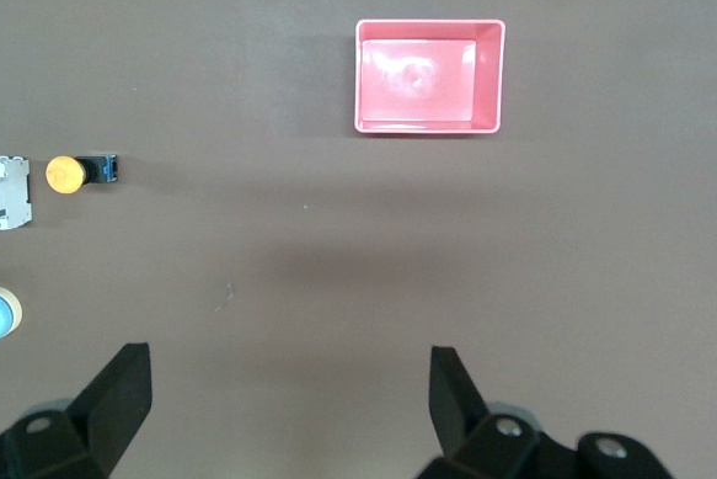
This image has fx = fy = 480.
Operator: Which side of the yellow button @ (x=69, y=171) do I put my fingers on to slide it farther from the gripper, left or right, in the camera view?
Robot: right
Operator: To tap the yellow button @ (x=69, y=171) on the edge farthest from the gripper, which edge should the gripper aim for, right or left as seen by the camera?
Robot: left
